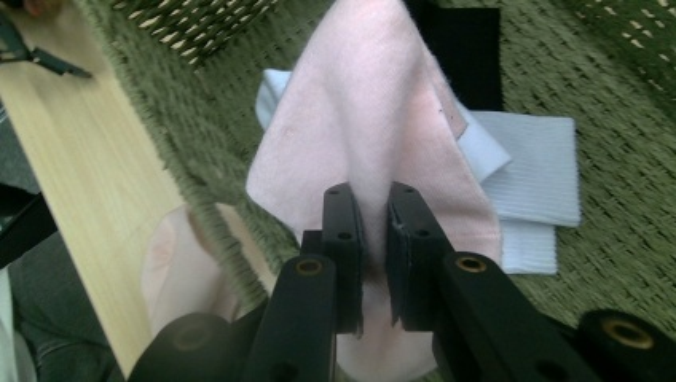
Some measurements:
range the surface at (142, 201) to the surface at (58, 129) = 12 cm.
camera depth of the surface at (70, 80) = 33 cm.
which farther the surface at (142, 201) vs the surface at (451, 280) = The surface at (142, 201).
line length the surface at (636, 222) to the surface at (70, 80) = 47 cm.
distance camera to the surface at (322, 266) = 7 cm.
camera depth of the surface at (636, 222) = 21 cm.
